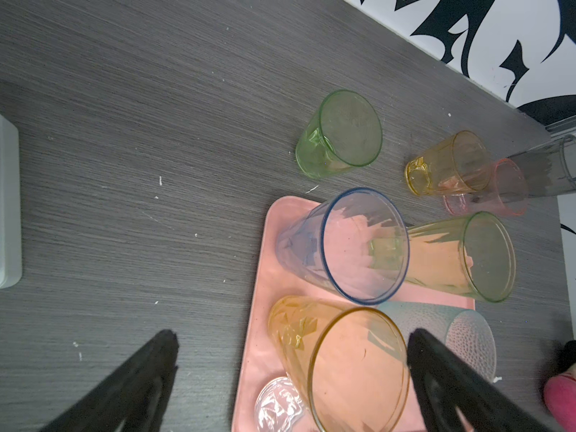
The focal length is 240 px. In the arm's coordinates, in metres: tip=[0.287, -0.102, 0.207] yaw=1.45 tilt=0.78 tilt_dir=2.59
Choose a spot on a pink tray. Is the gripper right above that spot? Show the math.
Pink tray: at (278, 284)
Spot straight below the gripper: (221, 294)
Offset right in the picture ≈ 0.067 m
Offset up in the picture ≈ 0.009 m
Picture right, in the arm's axes = (cos(yaw), sin(yaw)) = (cos(1.45), sin(1.45)) = (0.121, 0.993)
Picture up, in the arm's axes = (-sin(yaw), cos(yaw)) = (-0.993, 0.121)
Move = offset right × picture right + offset up × picture up = 0.067 × (0.121, 0.993) + 0.009 × (-0.993, 0.121) = (-0.001, 0.068) m
Goal = tip + move = (0.287, -0.102) + (-0.001, 0.068) = (0.286, -0.034) m
Length of the move = √((-0.001)² + 0.068²) = 0.068 m
Lined up (within 0.02 m)? 0.068 ≥ 0.02, so no
